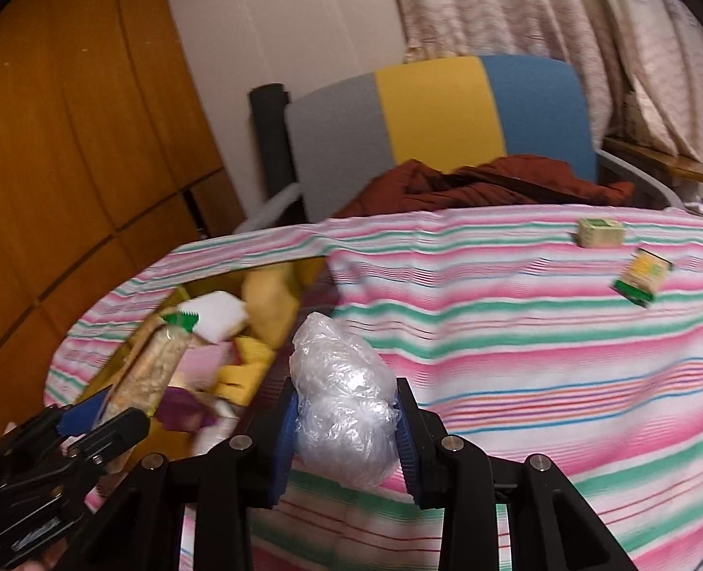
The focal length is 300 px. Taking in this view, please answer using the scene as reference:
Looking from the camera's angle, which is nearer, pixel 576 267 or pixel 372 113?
pixel 576 267

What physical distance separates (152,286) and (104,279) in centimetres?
33.5

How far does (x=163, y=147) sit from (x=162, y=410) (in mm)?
1210

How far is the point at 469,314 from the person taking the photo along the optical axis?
25.8cm

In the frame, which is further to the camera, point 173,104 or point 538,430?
point 173,104

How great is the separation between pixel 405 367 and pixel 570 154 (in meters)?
1.017

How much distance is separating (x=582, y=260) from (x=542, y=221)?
4.34 inches

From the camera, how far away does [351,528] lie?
0.428 ft

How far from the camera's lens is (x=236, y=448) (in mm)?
68

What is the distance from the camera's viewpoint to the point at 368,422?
0.289 feet

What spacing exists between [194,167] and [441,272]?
1.286 meters

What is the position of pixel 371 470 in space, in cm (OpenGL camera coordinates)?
(0.7, -5.9, -8.3)

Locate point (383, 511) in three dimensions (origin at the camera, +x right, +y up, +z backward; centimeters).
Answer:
(2.0, -13.0, -13.7)

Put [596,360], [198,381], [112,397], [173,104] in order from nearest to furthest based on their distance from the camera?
[112,397]
[596,360]
[198,381]
[173,104]

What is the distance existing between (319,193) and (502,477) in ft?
3.621

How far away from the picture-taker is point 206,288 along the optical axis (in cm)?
40.5

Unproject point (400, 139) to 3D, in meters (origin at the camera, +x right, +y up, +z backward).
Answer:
(0.166, 0.490, -0.912)

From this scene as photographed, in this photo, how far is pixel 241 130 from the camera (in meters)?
1.272

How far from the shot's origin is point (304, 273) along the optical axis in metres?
0.341

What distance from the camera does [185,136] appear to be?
109.9 centimetres

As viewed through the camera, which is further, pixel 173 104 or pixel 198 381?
pixel 173 104

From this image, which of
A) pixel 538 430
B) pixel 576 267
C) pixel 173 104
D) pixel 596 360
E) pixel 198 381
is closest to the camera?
pixel 538 430

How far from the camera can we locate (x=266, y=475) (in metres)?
0.062
